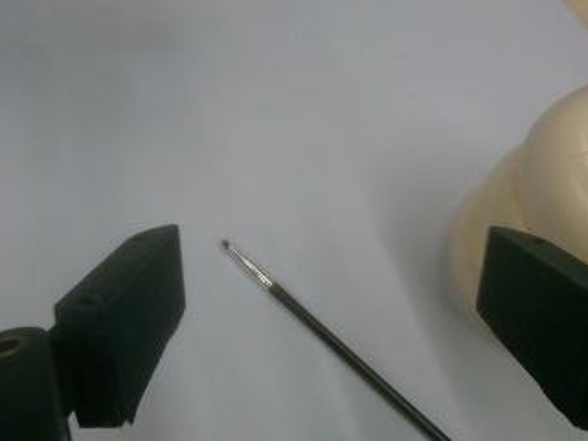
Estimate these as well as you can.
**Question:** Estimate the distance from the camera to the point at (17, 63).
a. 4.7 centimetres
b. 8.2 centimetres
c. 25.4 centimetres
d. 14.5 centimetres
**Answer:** c

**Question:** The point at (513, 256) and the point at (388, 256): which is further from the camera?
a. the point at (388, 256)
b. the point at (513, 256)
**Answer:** a

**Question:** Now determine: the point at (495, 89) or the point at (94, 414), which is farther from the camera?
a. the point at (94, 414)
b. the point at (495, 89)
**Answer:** b

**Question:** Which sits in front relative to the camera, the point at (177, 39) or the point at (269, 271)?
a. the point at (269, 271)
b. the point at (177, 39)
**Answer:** a

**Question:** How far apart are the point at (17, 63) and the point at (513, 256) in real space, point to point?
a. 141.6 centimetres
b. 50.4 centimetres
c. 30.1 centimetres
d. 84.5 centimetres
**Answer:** c

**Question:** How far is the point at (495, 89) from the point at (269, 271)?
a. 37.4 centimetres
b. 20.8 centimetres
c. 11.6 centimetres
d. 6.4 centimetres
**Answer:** b

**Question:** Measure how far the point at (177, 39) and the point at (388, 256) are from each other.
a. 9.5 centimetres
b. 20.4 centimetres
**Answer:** b

